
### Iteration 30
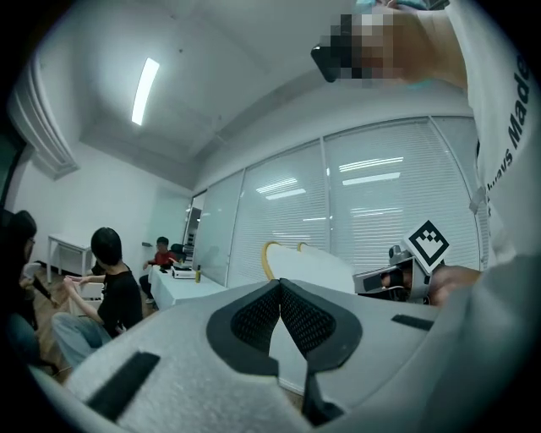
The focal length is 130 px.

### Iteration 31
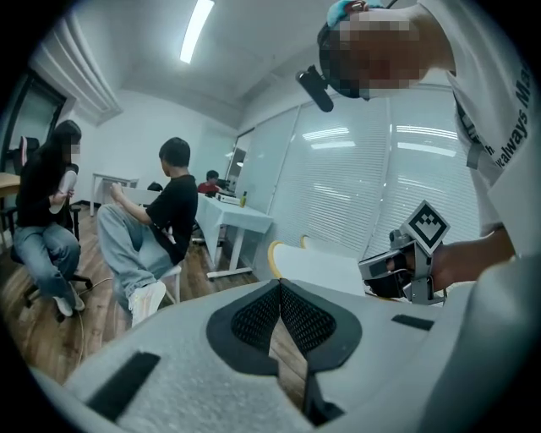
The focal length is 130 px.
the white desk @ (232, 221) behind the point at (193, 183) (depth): 0.405 m
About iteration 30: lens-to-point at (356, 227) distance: 0.762 m
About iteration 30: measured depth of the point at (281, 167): 1.294 m
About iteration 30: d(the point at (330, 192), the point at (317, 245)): 0.417 m
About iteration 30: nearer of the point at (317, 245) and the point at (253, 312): the point at (253, 312)
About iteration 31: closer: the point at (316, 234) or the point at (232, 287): the point at (316, 234)
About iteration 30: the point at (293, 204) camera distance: 1.087 m
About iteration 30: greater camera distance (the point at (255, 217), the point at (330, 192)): the point at (255, 217)
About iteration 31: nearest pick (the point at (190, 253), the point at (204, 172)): the point at (190, 253)
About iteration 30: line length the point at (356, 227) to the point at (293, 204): 0.529 m
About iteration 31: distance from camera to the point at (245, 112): 2.658 m
